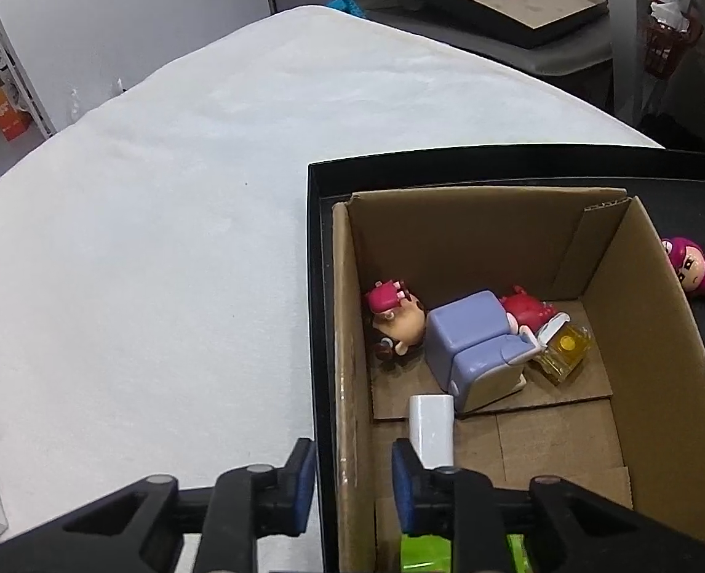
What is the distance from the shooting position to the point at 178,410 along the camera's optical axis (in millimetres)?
255

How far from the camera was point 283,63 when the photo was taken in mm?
514

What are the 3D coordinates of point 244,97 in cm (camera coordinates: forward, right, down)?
(47.3, -11.9, -21.4)

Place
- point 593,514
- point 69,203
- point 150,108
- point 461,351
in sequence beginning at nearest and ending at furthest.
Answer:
point 593,514 < point 461,351 < point 69,203 < point 150,108

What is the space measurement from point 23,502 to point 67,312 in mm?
154

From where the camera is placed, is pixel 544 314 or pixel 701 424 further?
pixel 544 314

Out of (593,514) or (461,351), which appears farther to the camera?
(461,351)

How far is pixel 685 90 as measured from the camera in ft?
2.163

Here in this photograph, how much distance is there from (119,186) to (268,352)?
0.863ft

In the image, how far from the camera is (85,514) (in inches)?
2.80

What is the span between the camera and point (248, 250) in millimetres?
329

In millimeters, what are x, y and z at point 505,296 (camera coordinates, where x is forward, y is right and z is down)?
(249, 87, 5)

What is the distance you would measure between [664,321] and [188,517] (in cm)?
20.3

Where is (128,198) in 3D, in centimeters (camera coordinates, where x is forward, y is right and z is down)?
(39.0, -21.0, -8.8)

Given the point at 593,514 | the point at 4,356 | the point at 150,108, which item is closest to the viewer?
the point at 593,514

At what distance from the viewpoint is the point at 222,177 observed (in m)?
0.387

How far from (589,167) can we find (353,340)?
274 millimetres

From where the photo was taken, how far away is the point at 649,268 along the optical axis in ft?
0.611

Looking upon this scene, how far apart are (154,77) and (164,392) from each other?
49.5 cm

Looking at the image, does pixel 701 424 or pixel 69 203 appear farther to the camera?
pixel 69 203

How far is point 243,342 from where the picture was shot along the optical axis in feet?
0.920

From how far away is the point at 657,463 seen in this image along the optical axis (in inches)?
6.70

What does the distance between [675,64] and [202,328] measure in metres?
0.695
